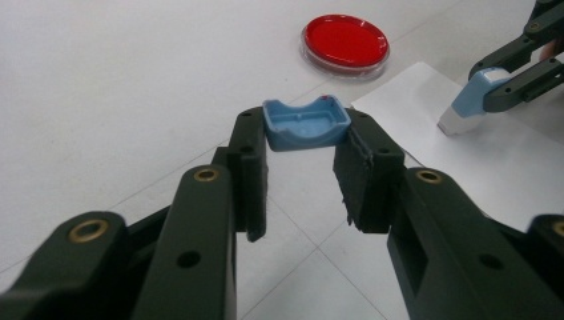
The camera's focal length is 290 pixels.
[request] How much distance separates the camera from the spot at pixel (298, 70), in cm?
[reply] Roughly 25.0 centimetres from the viewpoint.
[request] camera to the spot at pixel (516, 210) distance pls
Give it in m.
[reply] Approximately 0.186 metres.
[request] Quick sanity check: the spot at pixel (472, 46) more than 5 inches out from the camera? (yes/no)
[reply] yes
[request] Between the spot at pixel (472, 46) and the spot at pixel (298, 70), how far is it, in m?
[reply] Somewhere around 0.196 metres.
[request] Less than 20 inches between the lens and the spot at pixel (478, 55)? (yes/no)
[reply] yes
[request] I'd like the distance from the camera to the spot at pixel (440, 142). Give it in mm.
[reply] 215 millimetres from the camera.
